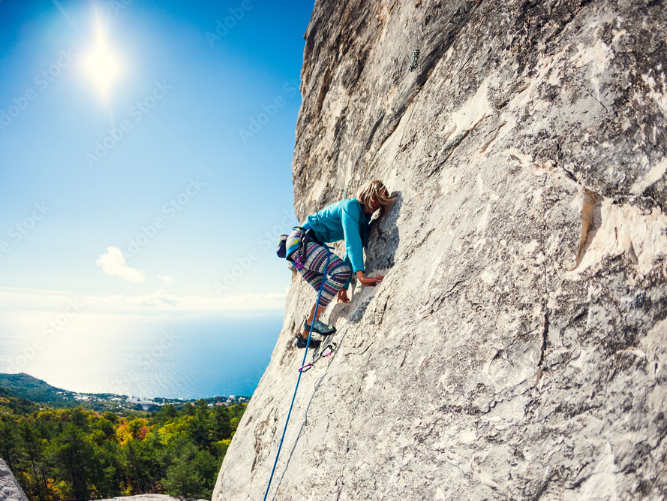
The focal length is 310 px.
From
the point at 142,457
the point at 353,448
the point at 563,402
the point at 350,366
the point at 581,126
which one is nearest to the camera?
the point at 563,402

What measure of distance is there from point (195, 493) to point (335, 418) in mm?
26283

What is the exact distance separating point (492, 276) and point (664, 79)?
1812mm

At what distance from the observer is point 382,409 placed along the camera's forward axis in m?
2.92

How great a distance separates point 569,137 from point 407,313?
2.03 metres

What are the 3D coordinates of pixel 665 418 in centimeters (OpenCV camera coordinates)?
(197, 100, 192)

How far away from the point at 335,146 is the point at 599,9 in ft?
15.5

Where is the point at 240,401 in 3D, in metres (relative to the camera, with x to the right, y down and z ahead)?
(-22.76, 36.78, 76.20)

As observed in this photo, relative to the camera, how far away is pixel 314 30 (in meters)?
8.24

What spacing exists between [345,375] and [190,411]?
5568 centimetres

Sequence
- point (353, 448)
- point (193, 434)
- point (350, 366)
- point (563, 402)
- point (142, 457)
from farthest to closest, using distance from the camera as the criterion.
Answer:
point (193, 434) > point (142, 457) > point (350, 366) > point (353, 448) > point (563, 402)

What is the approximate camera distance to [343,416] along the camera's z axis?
10.7ft

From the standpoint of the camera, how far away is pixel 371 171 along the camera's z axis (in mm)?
5326

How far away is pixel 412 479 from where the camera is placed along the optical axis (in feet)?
8.29

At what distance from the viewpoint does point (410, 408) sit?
2725 millimetres

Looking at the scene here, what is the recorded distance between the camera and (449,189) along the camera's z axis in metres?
3.46

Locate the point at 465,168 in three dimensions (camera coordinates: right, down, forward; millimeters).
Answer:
(1380, -858, 3332)

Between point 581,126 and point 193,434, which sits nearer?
point 581,126

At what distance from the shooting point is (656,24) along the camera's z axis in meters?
2.43

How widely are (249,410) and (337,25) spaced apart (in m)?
8.68

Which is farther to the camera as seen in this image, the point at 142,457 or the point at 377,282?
the point at 142,457

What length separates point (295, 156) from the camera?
29.4 feet
